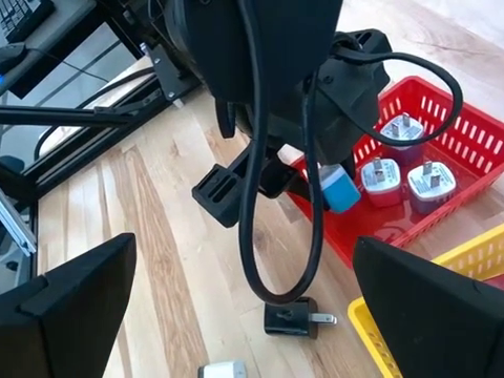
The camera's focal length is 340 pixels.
Q1. sideways and vertical correction to aim the gripper at the black adapter (centimeters)? Digits only. Count left and down as positive.
A1. [-5.5, 13.7]

Q2. From the fingertips, how far forward (along the gripper axis) is the black adapter (centimeters)? Digits only.
A2. 12.8

